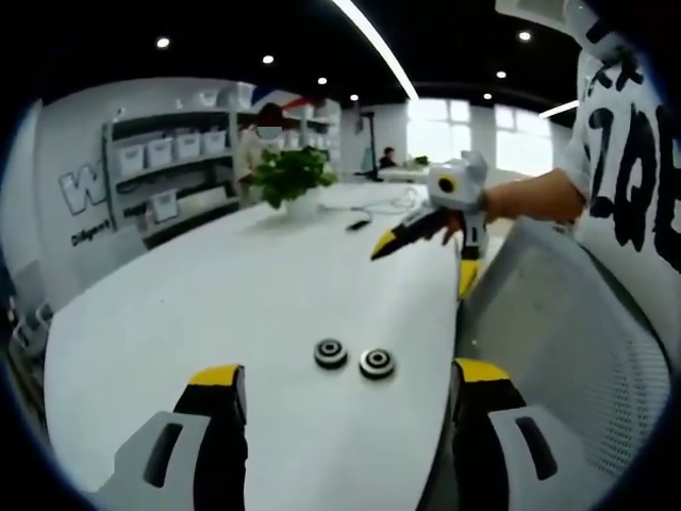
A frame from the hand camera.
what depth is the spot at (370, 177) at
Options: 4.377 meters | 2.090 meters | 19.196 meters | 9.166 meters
2.090 meters
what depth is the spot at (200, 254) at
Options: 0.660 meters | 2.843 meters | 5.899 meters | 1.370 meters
0.660 meters
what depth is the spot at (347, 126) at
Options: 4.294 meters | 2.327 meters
4.294 meters
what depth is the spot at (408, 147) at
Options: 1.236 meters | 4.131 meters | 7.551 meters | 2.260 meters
4.131 meters
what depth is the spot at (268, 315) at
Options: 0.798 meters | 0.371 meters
0.371 meters
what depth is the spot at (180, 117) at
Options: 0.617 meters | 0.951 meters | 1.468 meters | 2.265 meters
1.468 meters
